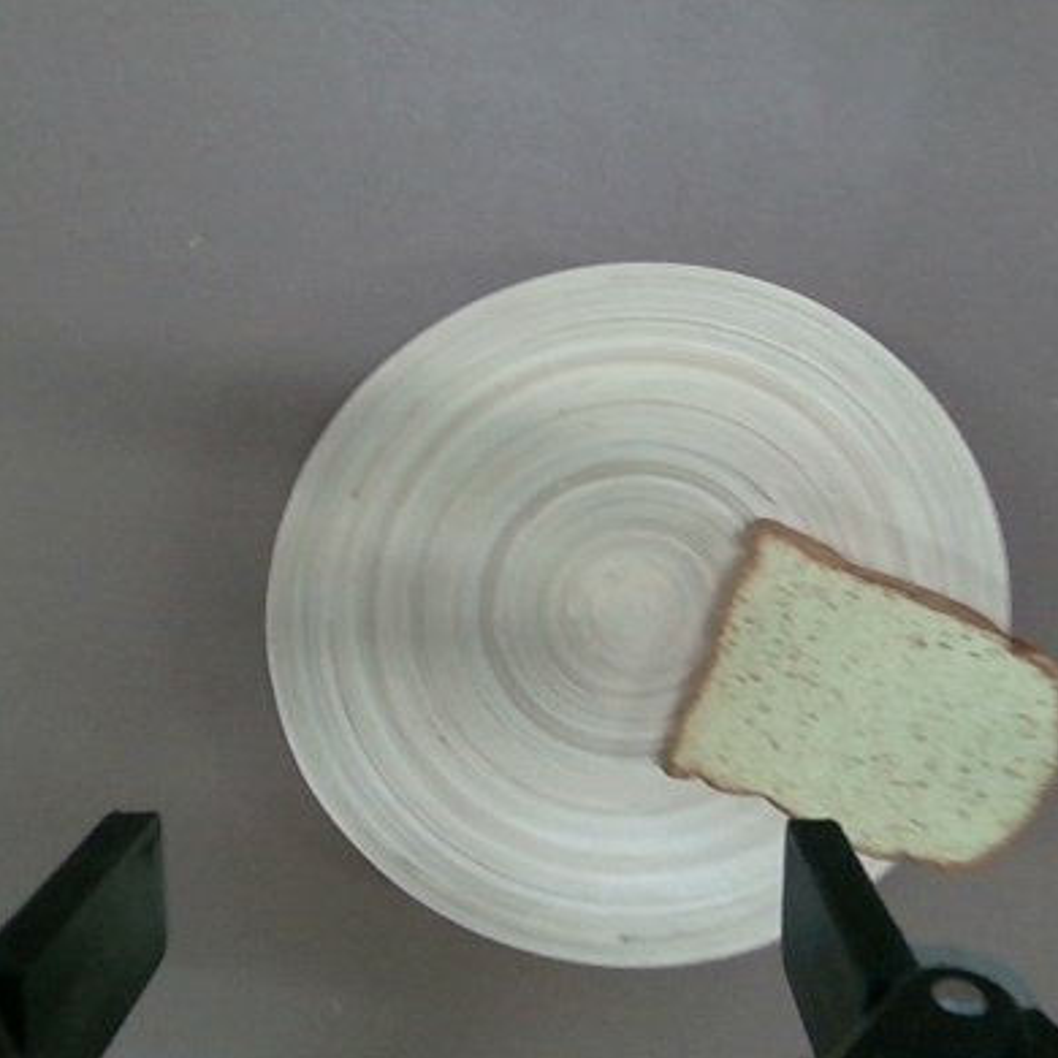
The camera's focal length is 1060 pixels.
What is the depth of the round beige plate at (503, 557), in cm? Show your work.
True size ~ 29.8 cm
Edges: (404, 885), (823, 308)
Size in pixels = sqrt((823 - 404)**2 + (885 - 308)**2) = 713 px
Distance from the camera = focal length * true size / size in pixels = 1060 * 29.8 / 713 = 44.3 cm
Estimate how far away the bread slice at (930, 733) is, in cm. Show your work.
True size ~ 14.0 cm
Edges: (713, 643), (1049, 782)
Size in pixels = sqrt((1049 - 713)**2 + (782 - 643)**2) = 364 px
Distance from the camera = focal length * true size / size in pixels = 1060 * 14.0 / 364 = 40.8 cm
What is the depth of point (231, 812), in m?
0.479
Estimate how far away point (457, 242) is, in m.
0.430
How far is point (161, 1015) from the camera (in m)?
0.498
